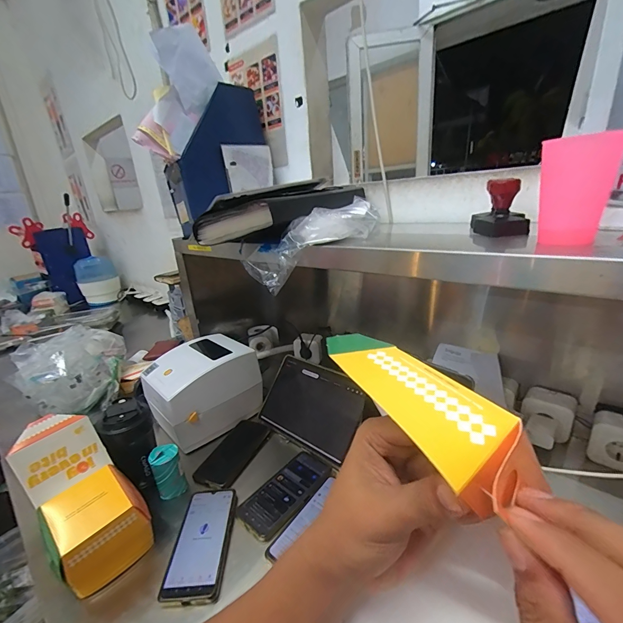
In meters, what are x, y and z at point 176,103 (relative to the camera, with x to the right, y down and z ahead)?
(-0.317, -0.485, 0.798)

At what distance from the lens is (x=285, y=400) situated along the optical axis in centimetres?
77.6

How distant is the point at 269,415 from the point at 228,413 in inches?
3.94

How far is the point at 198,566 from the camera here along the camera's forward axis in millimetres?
460

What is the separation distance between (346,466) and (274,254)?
461mm

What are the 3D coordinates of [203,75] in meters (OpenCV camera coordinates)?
(-0.258, -0.558, 0.815)

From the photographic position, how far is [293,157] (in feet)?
3.142

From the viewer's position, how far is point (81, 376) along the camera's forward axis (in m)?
0.859

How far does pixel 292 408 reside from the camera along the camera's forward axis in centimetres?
76.7

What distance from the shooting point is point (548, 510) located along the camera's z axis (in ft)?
0.458

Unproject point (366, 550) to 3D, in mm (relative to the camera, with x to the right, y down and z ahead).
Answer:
(31, 137, 186)

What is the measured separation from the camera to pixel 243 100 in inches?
33.78

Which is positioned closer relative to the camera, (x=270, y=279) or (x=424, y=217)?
(x=270, y=279)

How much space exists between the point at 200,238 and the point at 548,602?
28.84 inches

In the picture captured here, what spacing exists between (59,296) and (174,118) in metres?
1.614

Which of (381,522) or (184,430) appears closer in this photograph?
(381,522)

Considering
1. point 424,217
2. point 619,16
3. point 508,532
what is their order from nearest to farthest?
point 508,532 → point 619,16 → point 424,217

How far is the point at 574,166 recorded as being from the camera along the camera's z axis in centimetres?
38.2

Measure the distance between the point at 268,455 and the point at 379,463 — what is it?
52.5 cm

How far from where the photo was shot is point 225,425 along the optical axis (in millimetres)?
728

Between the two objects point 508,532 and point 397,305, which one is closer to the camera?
point 508,532

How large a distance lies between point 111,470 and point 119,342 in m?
0.636

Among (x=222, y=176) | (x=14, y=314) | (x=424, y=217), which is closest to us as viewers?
(x=424, y=217)
